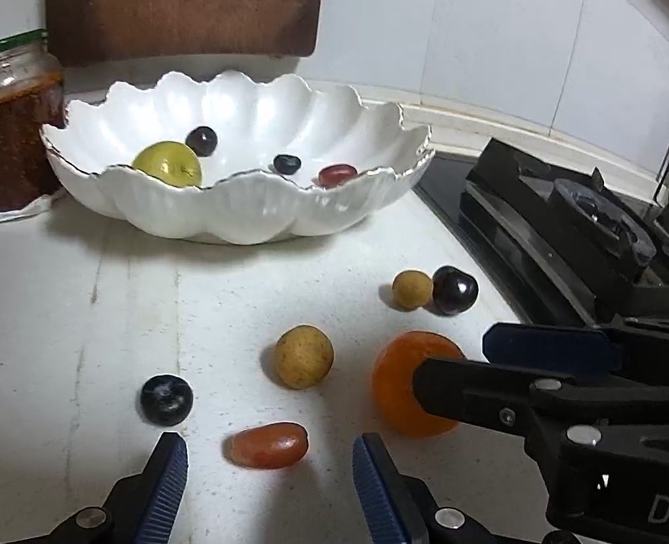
Taking depth into account, what's the distance between the spot at pixel (x=195, y=297) and the spot at pixel (x=8, y=282)? Answer in a sentence.
Answer: That's roughly 0.129 m.
Find the depth of the spot at pixel (x=326, y=75). Tell me briefly.
Answer: 0.431 m.
Compute the depth of the spot at pixel (x=8, y=282) in camera coordinates. Tell me briefly.
Answer: Roughly 0.193 m from the viewpoint.
